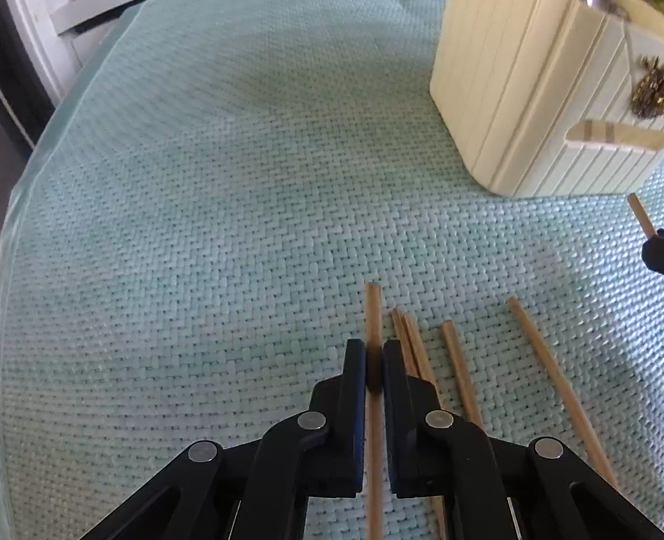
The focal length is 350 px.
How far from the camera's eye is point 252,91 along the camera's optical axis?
0.802 ft

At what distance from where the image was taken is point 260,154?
0.692 ft

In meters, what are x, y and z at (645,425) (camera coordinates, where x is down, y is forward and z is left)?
(0.087, 0.119, -0.164)

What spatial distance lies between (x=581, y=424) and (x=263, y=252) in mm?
180

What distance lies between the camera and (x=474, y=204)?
0.189 m

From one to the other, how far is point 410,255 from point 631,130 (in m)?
0.149

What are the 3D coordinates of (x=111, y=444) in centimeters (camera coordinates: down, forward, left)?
(8.5, 13.4, 11.1)

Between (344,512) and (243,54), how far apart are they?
346mm

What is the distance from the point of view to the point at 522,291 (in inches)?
6.45

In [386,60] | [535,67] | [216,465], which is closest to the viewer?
[216,465]

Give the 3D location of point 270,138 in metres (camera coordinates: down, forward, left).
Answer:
(-0.084, 0.217, 0.041)

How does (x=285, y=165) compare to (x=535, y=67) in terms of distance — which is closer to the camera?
(x=535, y=67)

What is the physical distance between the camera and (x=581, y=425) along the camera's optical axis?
0.124 meters

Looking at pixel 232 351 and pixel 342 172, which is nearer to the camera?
pixel 232 351

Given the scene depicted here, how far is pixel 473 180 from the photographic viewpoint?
7.82 inches

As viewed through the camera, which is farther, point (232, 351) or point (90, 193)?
point (90, 193)

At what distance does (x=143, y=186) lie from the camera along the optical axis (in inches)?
8.05

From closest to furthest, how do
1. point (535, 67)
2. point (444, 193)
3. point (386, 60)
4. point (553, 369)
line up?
1. point (535, 67)
2. point (553, 369)
3. point (444, 193)
4. point (386, 60)

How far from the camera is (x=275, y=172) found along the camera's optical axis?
0.670ft

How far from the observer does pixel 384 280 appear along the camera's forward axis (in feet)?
0.556

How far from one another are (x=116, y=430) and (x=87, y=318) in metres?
0.066

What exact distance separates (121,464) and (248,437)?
0.233 ft

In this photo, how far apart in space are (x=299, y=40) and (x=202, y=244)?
0.227 m
